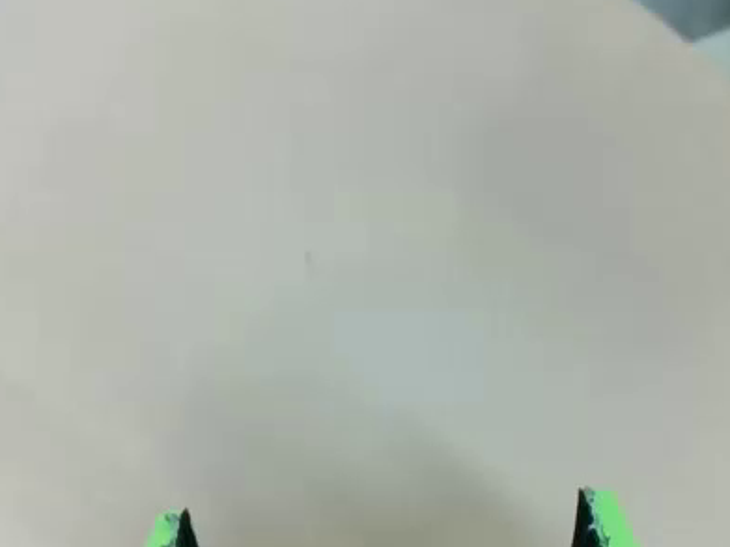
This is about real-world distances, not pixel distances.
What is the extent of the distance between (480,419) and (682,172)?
0.486 feet

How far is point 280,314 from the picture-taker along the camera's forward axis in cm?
24.3

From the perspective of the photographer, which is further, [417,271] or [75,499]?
[417,271]

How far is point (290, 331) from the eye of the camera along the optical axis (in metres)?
0.242

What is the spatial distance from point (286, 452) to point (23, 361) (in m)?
0.103

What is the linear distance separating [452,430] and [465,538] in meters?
0.041

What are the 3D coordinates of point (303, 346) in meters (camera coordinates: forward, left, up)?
(0.242, 0.022, -0.026)

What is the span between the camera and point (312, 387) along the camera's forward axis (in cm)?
23.9

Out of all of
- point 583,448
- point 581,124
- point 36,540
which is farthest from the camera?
point 581,124

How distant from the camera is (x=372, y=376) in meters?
0.243

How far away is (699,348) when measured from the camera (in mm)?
265

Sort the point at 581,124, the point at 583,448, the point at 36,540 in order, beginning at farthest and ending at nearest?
the point at 581,124
the point at 583,448
the point at 36,540

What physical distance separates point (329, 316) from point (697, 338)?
15.7cm

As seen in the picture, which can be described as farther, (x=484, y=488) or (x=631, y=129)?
(x=631, y=129)

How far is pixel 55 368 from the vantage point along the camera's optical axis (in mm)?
227

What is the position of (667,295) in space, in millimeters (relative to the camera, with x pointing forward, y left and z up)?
(268, -128, -7)

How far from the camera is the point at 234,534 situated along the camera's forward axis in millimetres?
223

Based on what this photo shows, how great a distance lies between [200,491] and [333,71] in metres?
0.170

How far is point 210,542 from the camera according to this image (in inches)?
8.69

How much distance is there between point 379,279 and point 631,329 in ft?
0.347

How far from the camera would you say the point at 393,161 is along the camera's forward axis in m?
0.263

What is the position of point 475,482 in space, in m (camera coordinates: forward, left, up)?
(0.239, -0.041, -0.076)

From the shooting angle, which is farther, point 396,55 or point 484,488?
point 396,55
